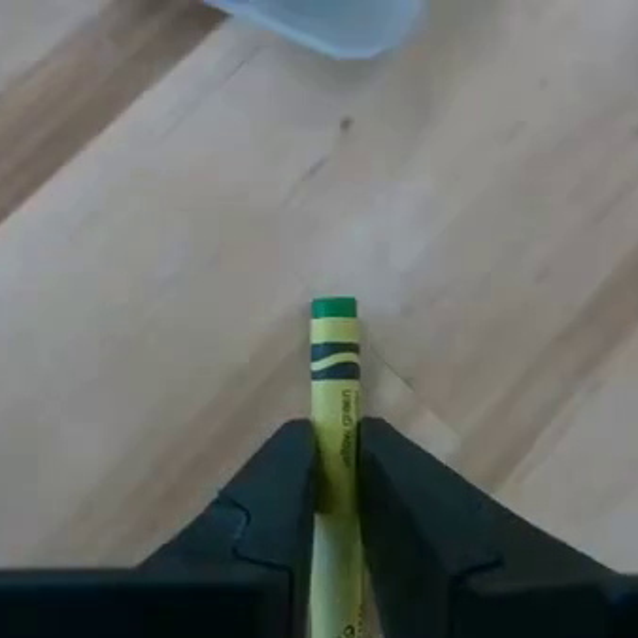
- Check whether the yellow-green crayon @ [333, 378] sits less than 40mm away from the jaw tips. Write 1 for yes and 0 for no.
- 1
